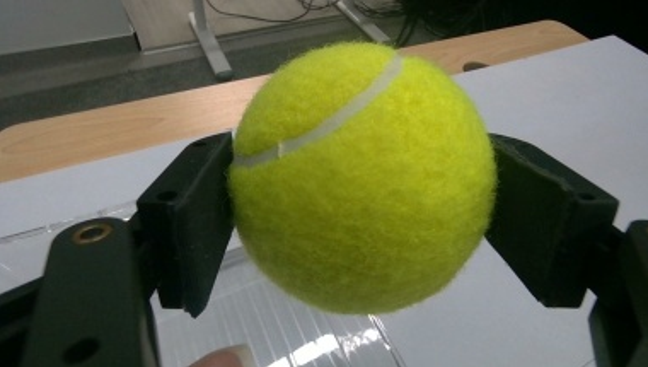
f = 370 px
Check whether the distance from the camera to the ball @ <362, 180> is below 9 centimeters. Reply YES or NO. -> YES.
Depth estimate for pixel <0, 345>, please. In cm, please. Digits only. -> 6.4
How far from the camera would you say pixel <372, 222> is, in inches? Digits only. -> 2.6
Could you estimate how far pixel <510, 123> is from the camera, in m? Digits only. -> 0.395
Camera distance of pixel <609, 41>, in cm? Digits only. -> 55.6
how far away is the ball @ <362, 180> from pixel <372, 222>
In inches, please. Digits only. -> 0.3
